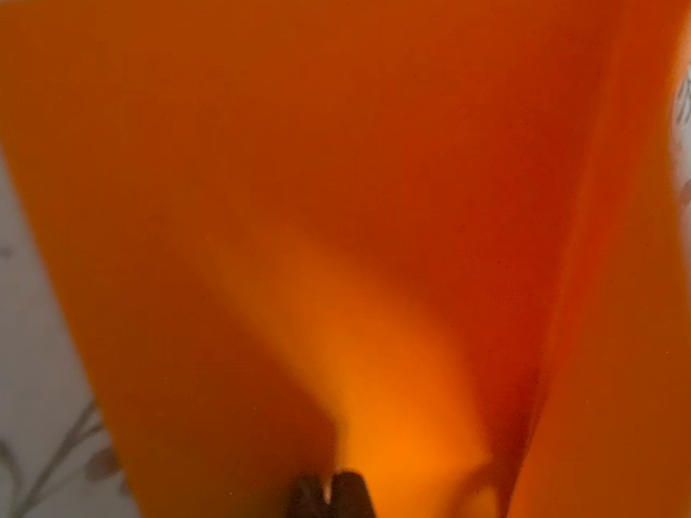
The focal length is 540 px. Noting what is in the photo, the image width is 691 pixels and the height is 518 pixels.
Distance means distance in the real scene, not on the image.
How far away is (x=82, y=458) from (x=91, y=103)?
4.0 cm

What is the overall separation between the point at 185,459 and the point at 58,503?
1.5 centimetres

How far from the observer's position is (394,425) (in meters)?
0.101

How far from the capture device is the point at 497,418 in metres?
0.123

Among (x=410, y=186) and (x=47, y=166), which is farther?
(x=410, y=186)

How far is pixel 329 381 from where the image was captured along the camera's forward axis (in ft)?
0.280

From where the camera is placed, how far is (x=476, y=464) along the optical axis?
12.7 cm

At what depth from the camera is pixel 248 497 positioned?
3.42 inches

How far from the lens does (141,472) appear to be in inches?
2.85

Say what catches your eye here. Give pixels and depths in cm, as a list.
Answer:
- sheet (316, 177): 6.6 cm

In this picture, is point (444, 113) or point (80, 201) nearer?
point (80, 201)

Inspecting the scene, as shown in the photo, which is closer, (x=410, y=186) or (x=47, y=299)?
(x=47, y=299)

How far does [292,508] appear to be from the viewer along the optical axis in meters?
0.087

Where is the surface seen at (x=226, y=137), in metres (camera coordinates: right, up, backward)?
(-0.013, 0.012, -0.057)

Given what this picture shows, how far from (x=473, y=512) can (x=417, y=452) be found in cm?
3.8

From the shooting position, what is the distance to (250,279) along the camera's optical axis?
0.068 metres

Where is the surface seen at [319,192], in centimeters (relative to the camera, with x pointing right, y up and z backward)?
(-0.4, 0.8, -6.8)
